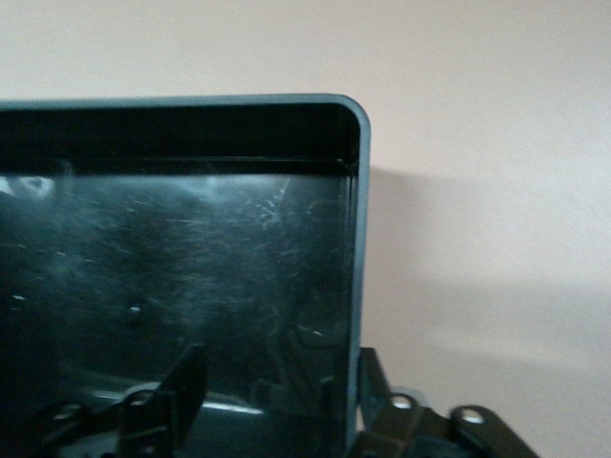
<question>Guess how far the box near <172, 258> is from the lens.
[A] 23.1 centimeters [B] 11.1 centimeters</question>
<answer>[A]</answer>
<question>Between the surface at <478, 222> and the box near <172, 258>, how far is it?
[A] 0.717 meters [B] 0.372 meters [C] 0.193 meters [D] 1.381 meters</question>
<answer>[C]</answer>
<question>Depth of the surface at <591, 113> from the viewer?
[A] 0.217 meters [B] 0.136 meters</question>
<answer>[A]</answer>
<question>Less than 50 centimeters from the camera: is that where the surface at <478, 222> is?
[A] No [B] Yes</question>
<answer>[B]</answer>
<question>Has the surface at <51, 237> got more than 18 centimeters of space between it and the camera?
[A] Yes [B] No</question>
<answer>[A]</answer>
